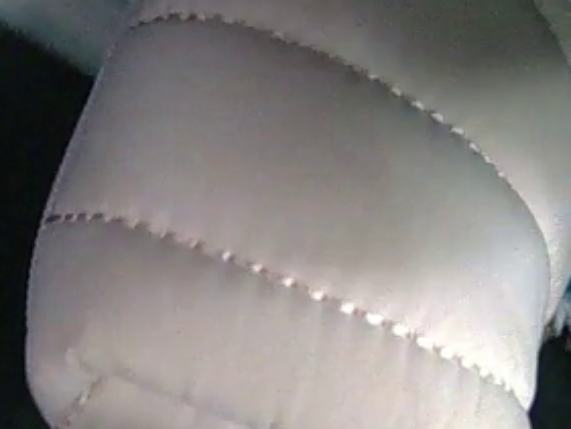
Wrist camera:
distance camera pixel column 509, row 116 10.5 centimetres
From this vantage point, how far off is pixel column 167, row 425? 8.4 centimetres
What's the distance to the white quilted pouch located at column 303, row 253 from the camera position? 8.8 centimetres
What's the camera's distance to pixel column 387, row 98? 9.8 centimetres
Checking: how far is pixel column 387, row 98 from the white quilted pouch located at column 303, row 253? 2.3 centimetres
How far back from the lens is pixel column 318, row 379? 8.4 centimetres
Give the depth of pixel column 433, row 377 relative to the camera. 9.0 centimetres
